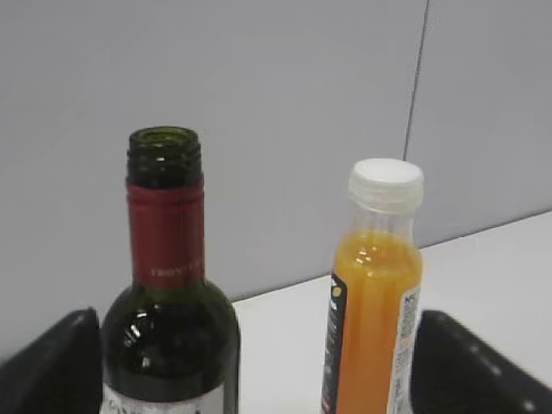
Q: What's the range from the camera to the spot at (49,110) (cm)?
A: 37.5 cm.
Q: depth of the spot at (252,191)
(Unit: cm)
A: 48.7 cm.
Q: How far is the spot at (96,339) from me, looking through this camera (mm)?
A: 113 mm.
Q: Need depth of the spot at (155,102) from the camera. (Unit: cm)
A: 41.1 cm.
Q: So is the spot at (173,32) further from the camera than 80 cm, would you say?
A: No.
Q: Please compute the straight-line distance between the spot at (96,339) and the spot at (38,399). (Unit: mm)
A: 27 mm.
